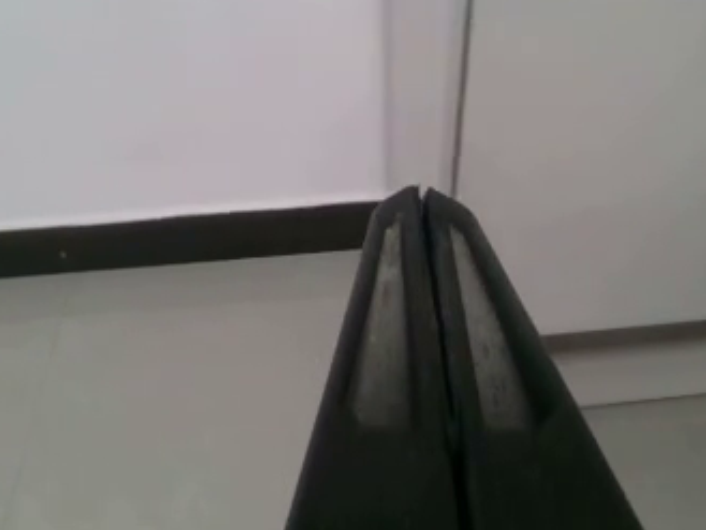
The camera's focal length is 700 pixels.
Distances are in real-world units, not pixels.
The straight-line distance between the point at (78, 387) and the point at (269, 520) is 218 millimetres.
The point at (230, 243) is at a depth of 699 millimetres.
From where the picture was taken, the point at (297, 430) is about 606 millimetres away.
